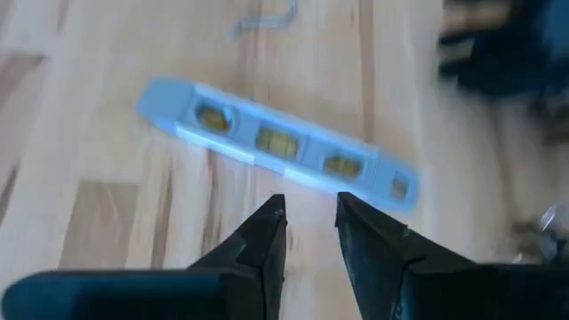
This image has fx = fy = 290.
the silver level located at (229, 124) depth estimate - 9 inches
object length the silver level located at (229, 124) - 9 inches
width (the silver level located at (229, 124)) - 2 inches
